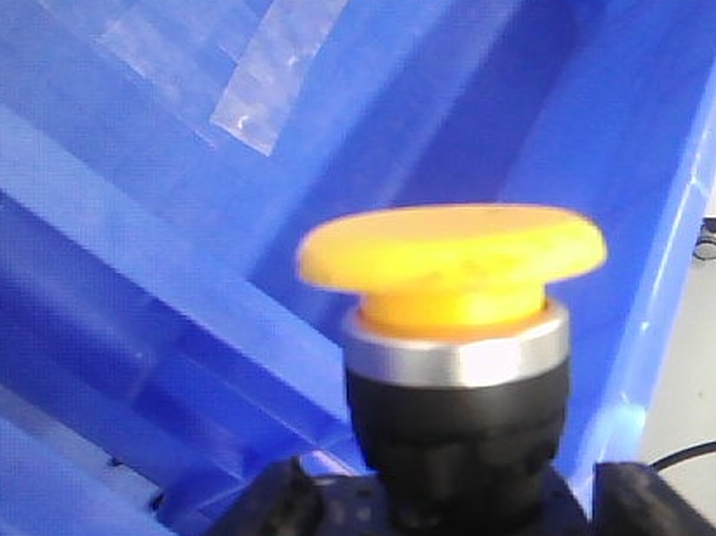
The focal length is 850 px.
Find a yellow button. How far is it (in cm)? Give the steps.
Location: (438, 270)
Opposite edges: (300, 275), (598, 265)
Span in pixels = √((598 - 300)² + (275 - 265)²) = 298 px
Real span ≈ 3.3 cm
Depth = focal length · real span / span in pixels = 850 · 3.3 / 298 = 9.4 cm
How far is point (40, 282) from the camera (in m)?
0.180
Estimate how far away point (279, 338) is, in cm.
18.3
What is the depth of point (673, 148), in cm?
30.4
